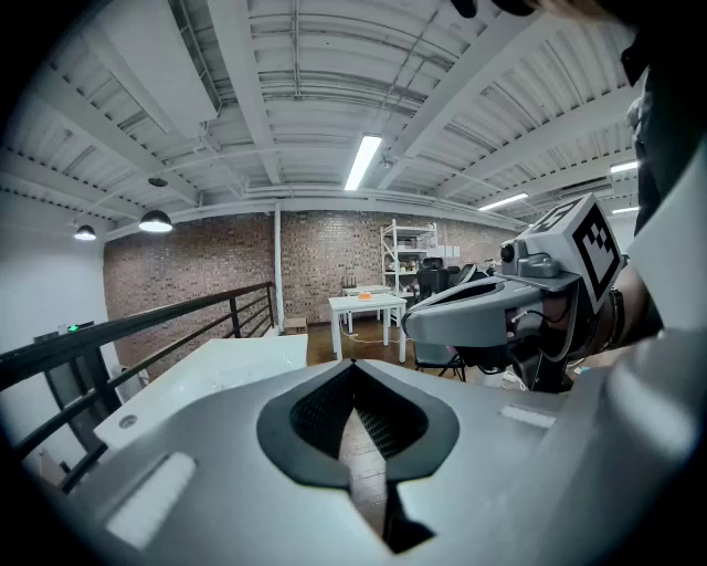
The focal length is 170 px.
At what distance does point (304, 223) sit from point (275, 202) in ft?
2.33

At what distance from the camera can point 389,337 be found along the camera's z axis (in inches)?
102.88

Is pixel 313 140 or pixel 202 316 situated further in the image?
pixel 202 316

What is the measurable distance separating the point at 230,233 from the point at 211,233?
1.477ft

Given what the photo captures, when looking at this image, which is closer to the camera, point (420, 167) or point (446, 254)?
point (420, 167)

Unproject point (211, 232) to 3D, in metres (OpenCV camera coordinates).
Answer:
(-2.938, -1.006, 2.806)

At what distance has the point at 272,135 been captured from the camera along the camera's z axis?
1.70m

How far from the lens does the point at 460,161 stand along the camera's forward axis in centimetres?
235.2

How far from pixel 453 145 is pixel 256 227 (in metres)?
3.81

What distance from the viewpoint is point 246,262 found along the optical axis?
3.01 meters

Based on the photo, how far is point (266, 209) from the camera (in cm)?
299.3

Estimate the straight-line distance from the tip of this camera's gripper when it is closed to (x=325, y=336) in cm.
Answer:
286.4

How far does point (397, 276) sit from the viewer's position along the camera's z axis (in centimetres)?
299.9

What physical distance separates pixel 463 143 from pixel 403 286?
2851 mm

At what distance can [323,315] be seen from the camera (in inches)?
132.50

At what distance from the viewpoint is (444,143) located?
1936 millimetres

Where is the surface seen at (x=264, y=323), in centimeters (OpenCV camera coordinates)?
(-173.6, 83.7, 302.5)

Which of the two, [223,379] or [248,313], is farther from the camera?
[248,313]

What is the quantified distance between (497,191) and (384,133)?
11.641ft

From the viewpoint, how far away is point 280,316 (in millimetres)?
3028

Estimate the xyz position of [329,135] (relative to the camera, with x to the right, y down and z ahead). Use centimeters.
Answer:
(-32.1, -203.3, 189.0)

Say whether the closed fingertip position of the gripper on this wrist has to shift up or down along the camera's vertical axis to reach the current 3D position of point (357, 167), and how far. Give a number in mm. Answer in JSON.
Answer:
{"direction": "up", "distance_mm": 1504}

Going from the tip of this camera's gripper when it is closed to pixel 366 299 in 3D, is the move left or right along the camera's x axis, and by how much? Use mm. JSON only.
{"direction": "right", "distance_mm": 145}

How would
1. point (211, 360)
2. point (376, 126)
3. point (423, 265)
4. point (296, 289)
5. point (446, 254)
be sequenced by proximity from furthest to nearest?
point (446, 254) > point (296, 289) > point (423, 265) > point (376, 126) > point (211, 360)

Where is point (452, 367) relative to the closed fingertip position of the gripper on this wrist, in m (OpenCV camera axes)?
(0.733, 0.593, 0.948)

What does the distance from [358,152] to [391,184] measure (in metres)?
2.09

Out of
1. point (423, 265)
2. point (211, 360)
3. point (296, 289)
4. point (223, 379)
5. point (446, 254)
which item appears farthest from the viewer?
point (446, 254)
